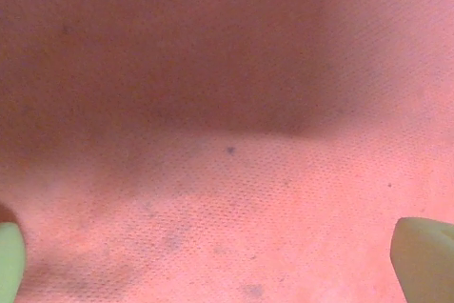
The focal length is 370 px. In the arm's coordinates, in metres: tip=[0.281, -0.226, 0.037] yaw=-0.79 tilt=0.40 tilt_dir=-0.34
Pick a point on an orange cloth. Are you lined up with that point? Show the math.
Orange cloth: at (202, 76)
Where the gripper would land: (179, 192)
Error right in the picture ≈ 0.008 m
Error up in the picture ≈ 0.037 m
Picture right, in the arm's axes = (cos(yaw), sin(yaw)) = (cos(-0.79), sin(-0.79)) = (0.704, -0.710)
Picture up, in the arm's axes = (-sin(yaw), cos(yaw)) = (0.710, 0.704)
Move = error right × picture right + error up × picture up = 0.008 × (0.704, -0.710) + 0.037 × (0.710, 0.704) = (0.032, 0.020) m
Goal = tip + move = (0.281, -0.226) + (0.032, 0.020) = (0.313, -0.206) m
Distance to move = √(0.032² + 0.020²) = 0.038 m
Lined up (within 0.02 m)? 0.038 ≥ 0.02, so no
